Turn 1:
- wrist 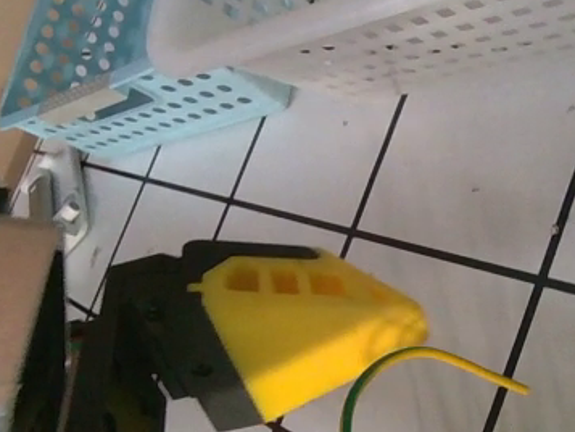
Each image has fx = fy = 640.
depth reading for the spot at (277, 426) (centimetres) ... 29.8
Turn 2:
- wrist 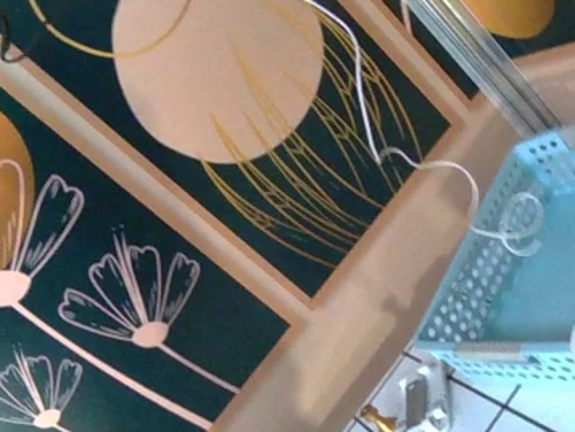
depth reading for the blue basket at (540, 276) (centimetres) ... 66.8
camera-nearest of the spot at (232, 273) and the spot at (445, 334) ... spot at (445, 334)
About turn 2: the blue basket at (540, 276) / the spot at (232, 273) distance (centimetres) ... 36.4
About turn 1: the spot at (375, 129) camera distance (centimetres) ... 32.4
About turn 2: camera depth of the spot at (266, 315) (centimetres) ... 81.2
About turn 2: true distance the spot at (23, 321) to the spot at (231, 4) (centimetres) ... 43.9
